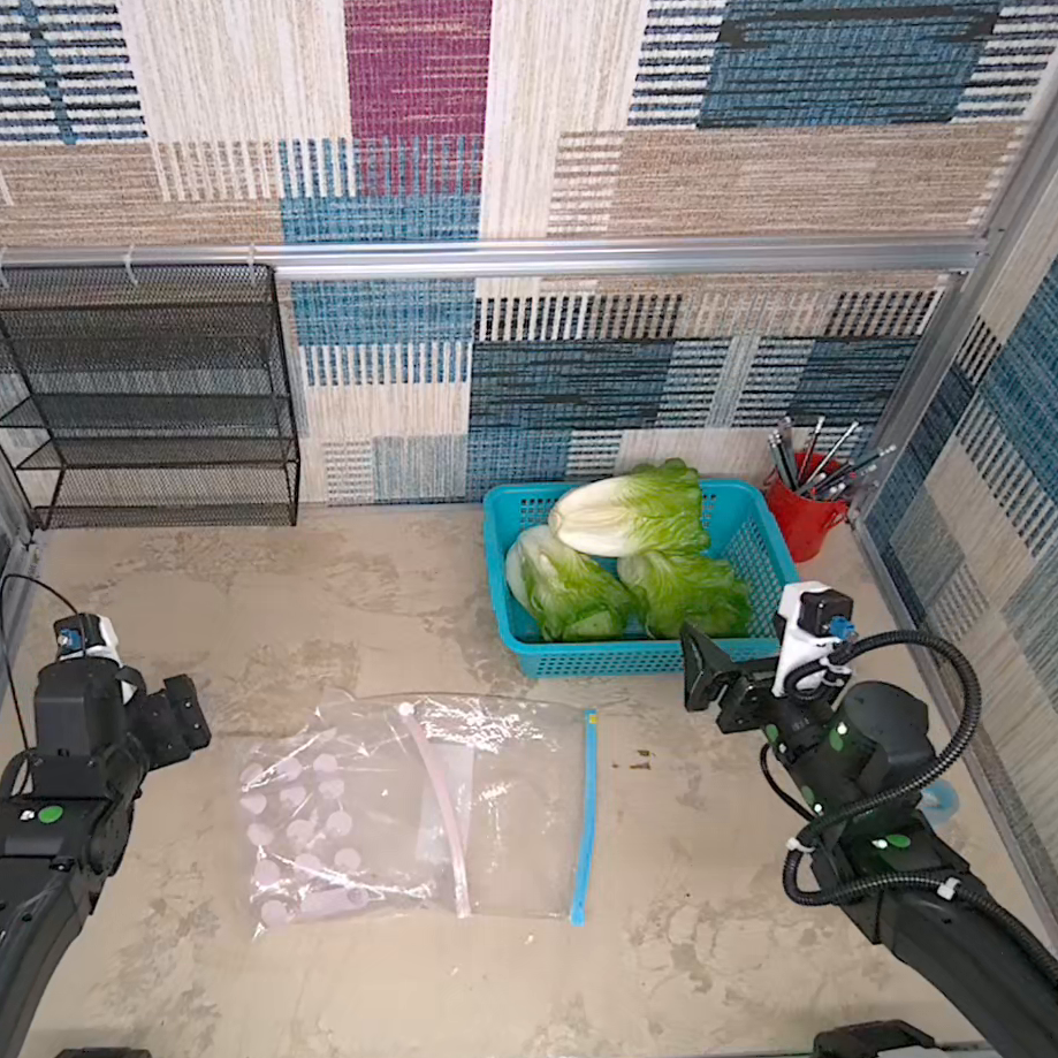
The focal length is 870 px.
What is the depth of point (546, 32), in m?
0.80
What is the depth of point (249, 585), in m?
1.15
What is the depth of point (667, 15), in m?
0.79
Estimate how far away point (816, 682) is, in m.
0.69
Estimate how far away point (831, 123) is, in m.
0.87
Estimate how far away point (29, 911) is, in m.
0.52
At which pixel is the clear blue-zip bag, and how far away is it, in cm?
(512, 786), 96.3 cm
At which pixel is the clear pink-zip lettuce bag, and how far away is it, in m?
(364, 806), 0.930 m
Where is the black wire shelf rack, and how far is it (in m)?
(131, 393), 1.113 m
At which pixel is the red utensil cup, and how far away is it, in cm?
(801, 507), 108.8 cm
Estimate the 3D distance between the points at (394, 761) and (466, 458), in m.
0.46
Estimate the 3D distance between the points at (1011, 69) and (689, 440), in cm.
50.2
